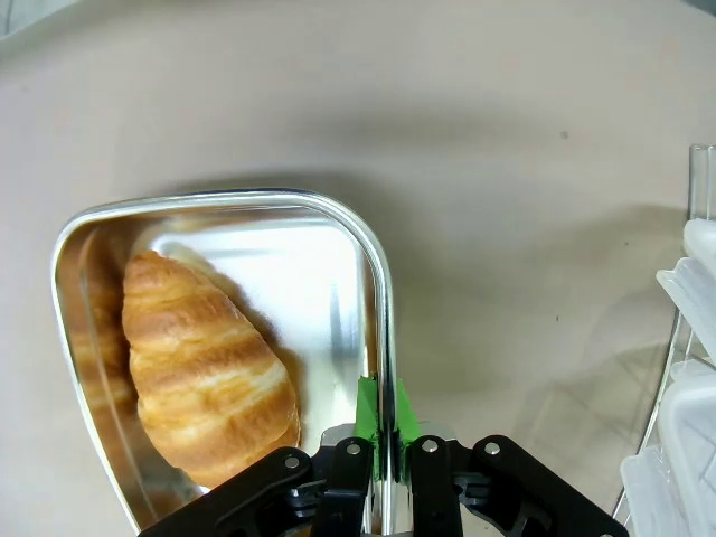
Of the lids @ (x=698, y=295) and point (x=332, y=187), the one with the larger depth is point (x=332, y=187).
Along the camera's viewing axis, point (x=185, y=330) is 5.5 inches out.
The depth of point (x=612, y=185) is 6.4 inches.
